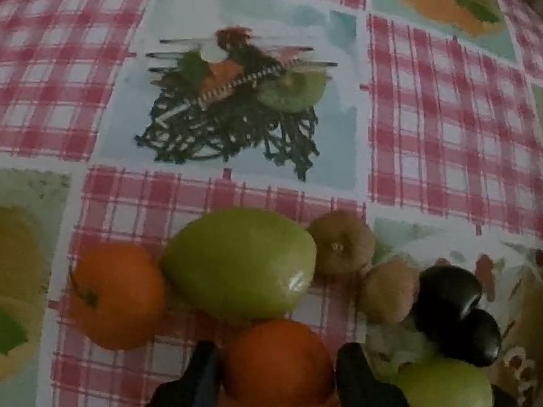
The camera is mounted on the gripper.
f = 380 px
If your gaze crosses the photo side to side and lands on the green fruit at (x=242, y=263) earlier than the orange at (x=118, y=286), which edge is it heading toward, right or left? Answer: Left.
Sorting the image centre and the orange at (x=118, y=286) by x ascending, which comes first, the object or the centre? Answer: The object.
